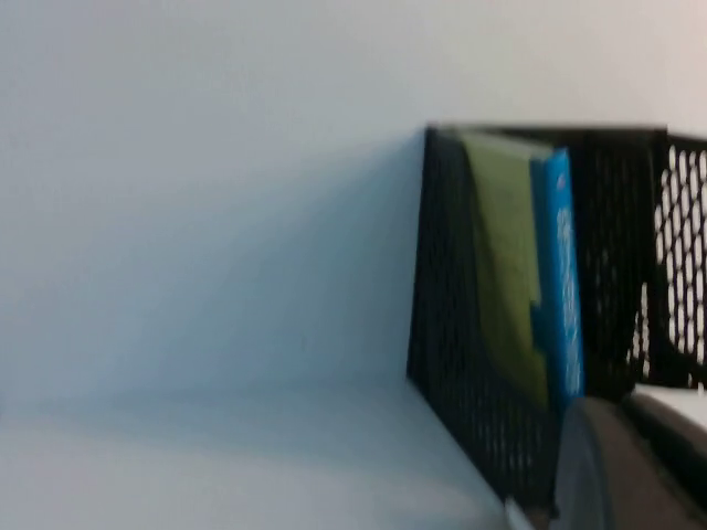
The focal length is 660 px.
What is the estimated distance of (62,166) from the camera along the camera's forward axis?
528 mm

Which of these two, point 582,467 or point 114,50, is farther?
point 114,50

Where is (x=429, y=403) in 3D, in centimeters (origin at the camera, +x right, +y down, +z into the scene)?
(7.8, 12.6, 64.8)

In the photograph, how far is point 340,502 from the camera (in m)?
0.50

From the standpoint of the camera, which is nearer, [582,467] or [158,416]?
[582,467]

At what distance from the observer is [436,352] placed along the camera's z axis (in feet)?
2.06

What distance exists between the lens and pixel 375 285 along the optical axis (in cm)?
64.7

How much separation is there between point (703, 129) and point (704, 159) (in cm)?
10.7

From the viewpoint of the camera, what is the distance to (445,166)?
1.911ft

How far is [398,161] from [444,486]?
285 millimetres

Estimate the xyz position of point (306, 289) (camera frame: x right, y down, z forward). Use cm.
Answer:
(-4.0, 1.5, 62.4)

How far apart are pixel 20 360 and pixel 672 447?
1.876 ft

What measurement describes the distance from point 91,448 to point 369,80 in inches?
15.21

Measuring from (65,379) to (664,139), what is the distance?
1.898 ft

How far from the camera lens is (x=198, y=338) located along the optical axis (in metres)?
0.61

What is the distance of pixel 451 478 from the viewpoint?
53.8 cm

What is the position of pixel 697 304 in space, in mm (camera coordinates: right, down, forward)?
(308, 27, 595)

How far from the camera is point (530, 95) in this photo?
2.042ft

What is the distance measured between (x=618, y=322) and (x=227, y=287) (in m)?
0.37

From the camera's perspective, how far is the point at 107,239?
55.1 cm
